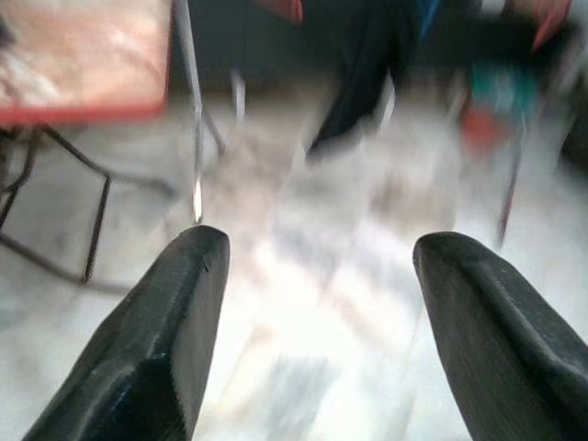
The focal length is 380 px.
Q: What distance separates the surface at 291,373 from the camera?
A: about 86.8 cm
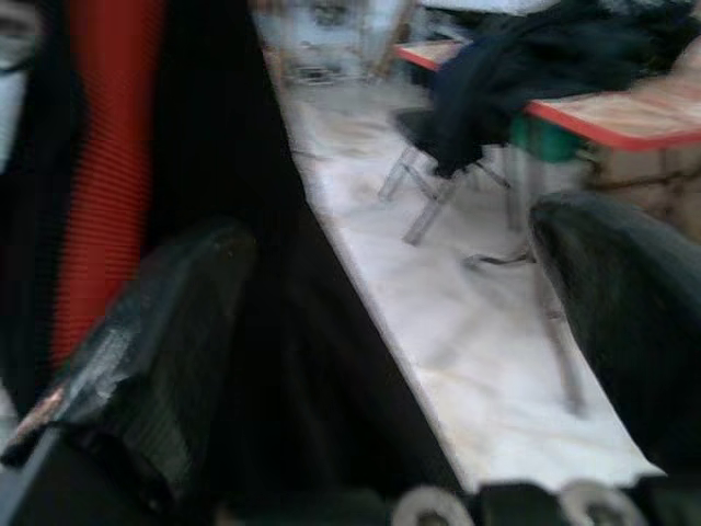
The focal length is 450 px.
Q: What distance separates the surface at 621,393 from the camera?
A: about 7.7 cm
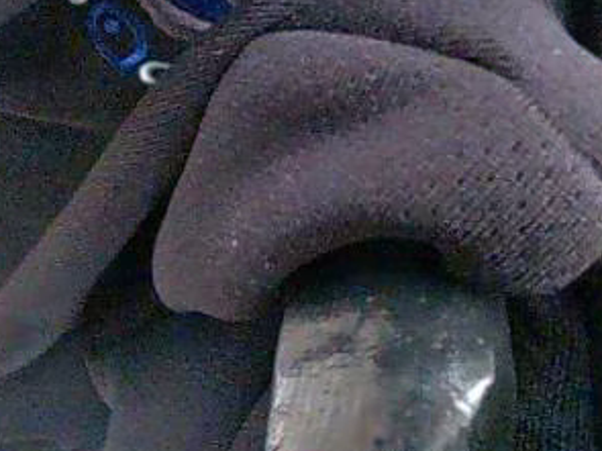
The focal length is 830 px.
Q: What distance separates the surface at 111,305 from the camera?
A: about 12.0 cm
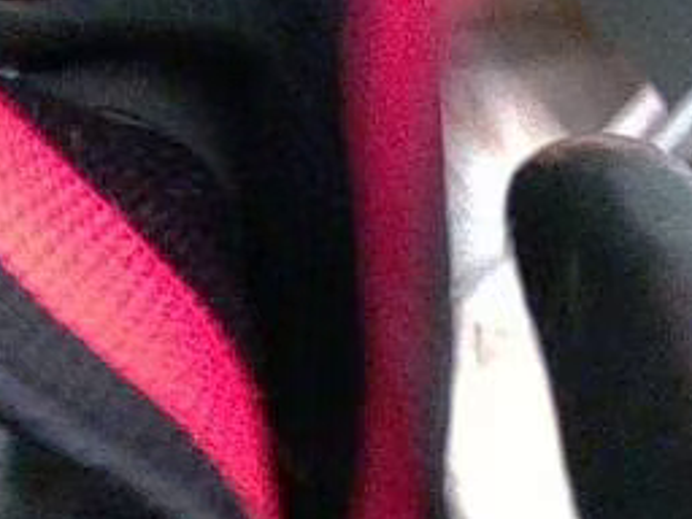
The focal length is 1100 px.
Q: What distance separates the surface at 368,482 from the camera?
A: about 6.3 cm
